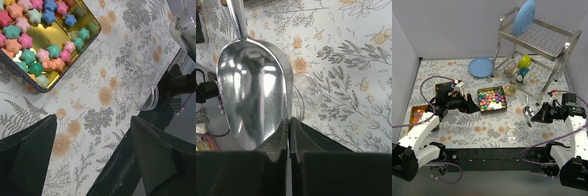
Need depth of the surface at (x=343, y=94) from the camera. No need to be exact. Don't use digits.
Answer: twenty-six centimetres
Need depth of the metal scoop at (x=255, y=98) from the camera. No need to be exact. Don't use digits.
Answer: fifteen centimetres
Need depth of the surface at (x=278, y=46) from the camera. No need to be exact. Don't use digits.
Answer: thirty-three centimetres
Need depth of the surface at (x=298, y=94) from the camera. No need to be exact. Don't use digits.
Answer: thirty-three centimetres
Need depth of the surface at (x=381, y=128) from the camera. No need to be exact. Don't use digits.
Answer: twenty-three centimetres
Need depth of the surface at (x=331, y=15) from the camera. No need to be exact. Don't use digits.
Answer: twenty-three centimetres
